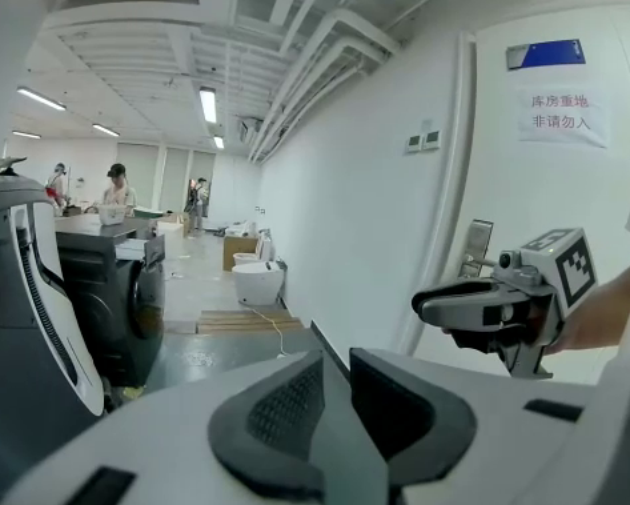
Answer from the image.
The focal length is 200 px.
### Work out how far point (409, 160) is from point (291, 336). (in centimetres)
Best guess: 162.6 cm.

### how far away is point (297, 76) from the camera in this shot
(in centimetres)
Close to 147.8 cm.

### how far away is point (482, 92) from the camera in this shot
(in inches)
Approximately 19.0 in.

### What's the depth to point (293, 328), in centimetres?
It's roughly 190.3 cm from the lens.

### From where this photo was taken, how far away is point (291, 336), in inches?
Estimated at 67.8 in.

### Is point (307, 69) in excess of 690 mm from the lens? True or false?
true

